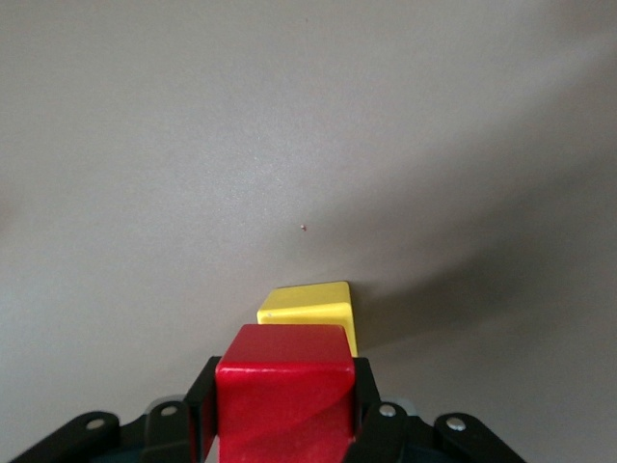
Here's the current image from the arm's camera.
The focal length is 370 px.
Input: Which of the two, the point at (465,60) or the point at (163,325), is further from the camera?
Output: point at (163,325)
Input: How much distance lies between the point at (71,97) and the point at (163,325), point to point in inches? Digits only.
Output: 6.2
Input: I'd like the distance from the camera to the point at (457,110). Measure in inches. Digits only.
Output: 8.6
